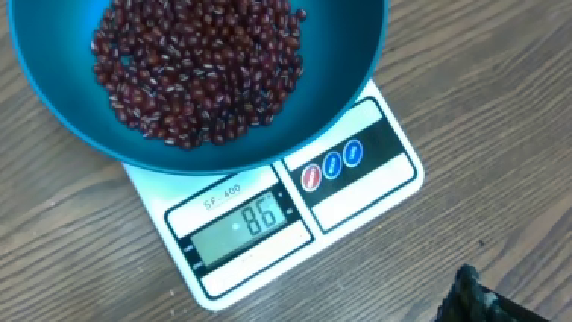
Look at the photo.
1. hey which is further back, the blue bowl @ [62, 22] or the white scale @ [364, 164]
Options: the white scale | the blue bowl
the white scale
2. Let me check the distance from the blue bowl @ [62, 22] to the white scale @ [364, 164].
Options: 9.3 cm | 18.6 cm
18.6 cm
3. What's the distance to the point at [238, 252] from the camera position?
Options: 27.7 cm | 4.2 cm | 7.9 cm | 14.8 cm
27.7 cm
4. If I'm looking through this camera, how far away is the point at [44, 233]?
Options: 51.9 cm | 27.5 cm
27.5 cm
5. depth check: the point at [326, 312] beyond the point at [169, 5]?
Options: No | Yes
Yes
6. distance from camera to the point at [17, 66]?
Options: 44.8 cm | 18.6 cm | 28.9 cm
28.9 cm
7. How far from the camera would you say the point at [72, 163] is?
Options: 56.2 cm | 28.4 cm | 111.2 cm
28.4 cm
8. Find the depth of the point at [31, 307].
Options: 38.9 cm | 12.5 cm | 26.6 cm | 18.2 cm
26.6 cm
